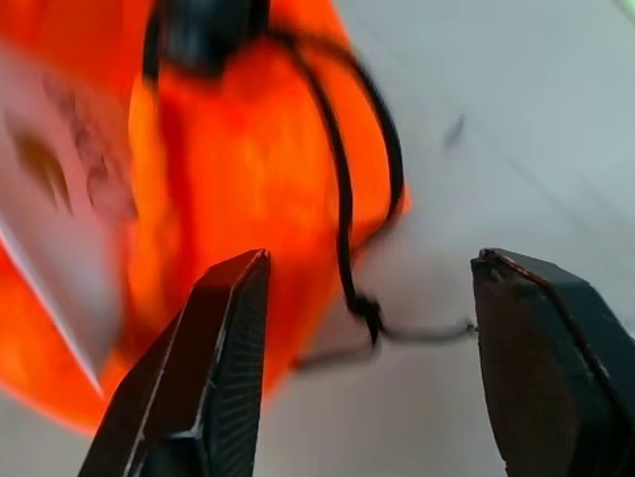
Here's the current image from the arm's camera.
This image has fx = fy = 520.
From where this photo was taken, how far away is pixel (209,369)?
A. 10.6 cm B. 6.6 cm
B.
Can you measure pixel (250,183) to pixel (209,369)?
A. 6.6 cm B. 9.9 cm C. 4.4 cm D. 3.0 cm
A.
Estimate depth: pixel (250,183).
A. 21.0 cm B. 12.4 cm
B.
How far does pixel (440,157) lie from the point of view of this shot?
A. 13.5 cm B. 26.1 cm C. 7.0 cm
B.
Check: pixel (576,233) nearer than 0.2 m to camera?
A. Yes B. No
B.
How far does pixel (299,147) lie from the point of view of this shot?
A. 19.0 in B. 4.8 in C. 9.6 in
B.
